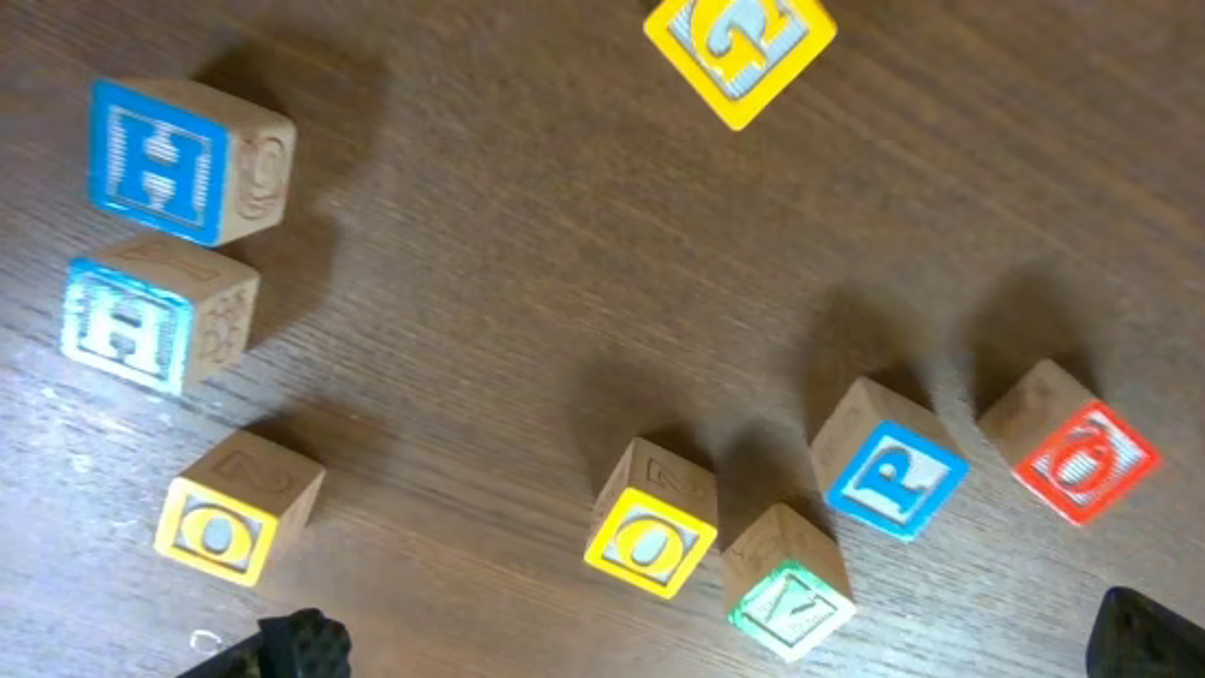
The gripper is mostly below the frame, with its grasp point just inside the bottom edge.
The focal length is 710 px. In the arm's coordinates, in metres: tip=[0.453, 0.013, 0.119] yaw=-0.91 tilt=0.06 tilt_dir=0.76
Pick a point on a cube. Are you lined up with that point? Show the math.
Cube: pixel (193, 149)
Where the gripper would land: (696, 340)
Gap right in the picture ≈ -0.117 m
Gap up in the picture ≈ 0.056 m
Picture right, in the arm's axes = (cos(yaw), sin(yaw)) = (cos(-0.91), sin(-0.91)) = (0.614, -0.790)
Picture up, in the arm's axes = (-sin(yaw), cos(yaw)) = (0.790, 0.614)
Move = gap right × picture right + gap up × picture up = -0.117 × (0.614, -0.790) + 0.056 × (0.790, 0.614) = (-0.028, 0.127) m
Goal = tip + move = (0.453, 0.013) + (-0.028, 0.127) = (0.425, 0.140) m
Length of the move = √((-0.028)² + 0.127²) = 0.130 m
Lined up (within 0.02 m)? 0.130 ≥ 0.02, so no
